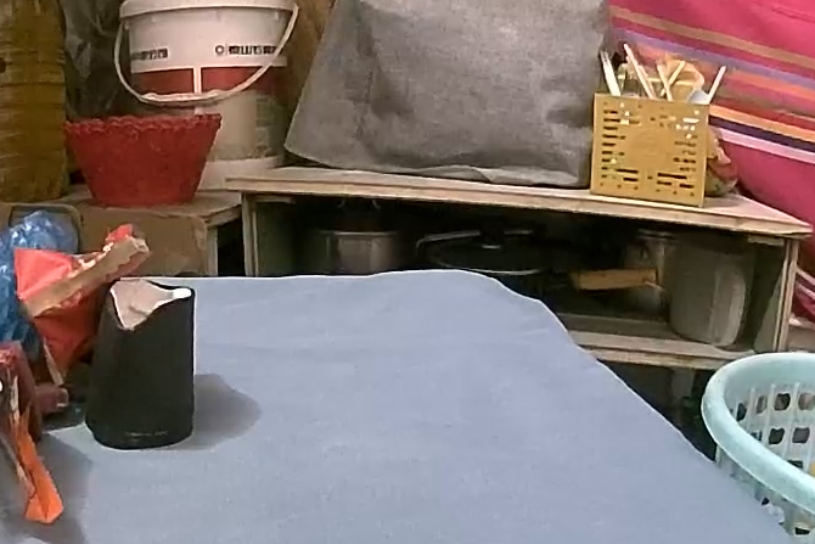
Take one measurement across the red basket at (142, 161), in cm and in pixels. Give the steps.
Actual size ≈ 18.6 cm
Opposite edges: (77, 165), (207, 157)
Size in the image = sqrt((207 - 77)^2 + (165 - 157)^2) = 130 px
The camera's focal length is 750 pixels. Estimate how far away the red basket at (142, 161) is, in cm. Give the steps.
Depth = focal length * actual size / size in the image = 750 * 18.6 / 130 = 107.3 cm
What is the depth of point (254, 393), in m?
0.436
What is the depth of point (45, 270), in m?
0.382
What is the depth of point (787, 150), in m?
1.056
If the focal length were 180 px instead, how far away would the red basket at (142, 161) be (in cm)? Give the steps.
Depth = focal length * actual size / size in the image = 180 * 18.6 / 130 = 25.8 cm
